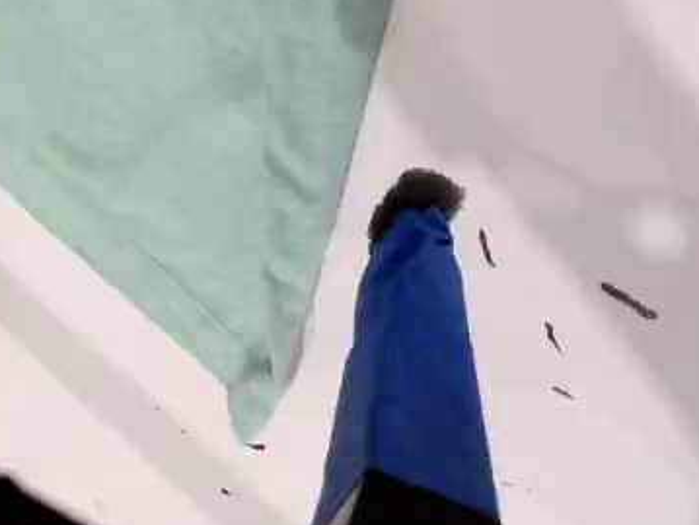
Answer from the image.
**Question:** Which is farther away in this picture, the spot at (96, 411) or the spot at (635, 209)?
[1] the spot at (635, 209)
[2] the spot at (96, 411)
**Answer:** [2] the spot at (96, 411)

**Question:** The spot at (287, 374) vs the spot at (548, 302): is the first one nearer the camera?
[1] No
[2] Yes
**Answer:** [1] No

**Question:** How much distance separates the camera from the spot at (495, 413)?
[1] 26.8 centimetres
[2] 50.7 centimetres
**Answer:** [1] 26.8 centimetres

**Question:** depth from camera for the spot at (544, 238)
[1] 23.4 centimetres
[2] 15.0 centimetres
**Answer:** [1] 23.4 centimetres

